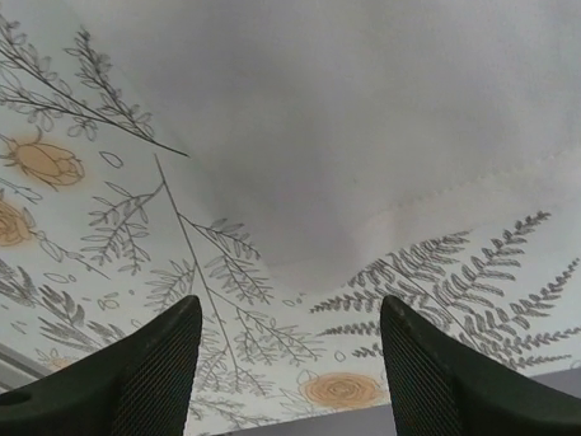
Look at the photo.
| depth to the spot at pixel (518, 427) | 2.2 in |
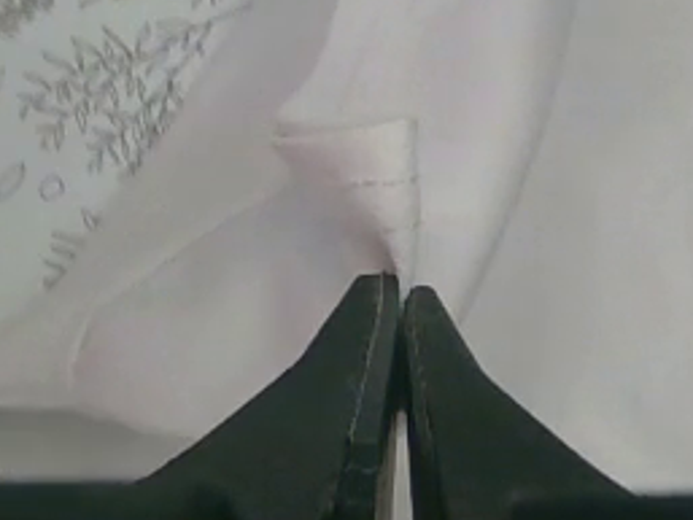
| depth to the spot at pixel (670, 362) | 11.2 in |
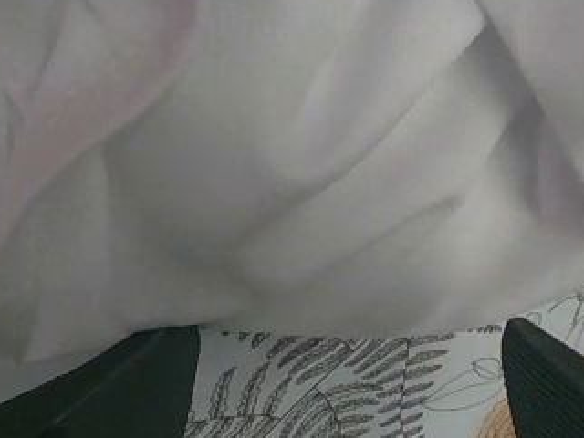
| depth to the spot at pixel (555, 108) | 5.0 in |
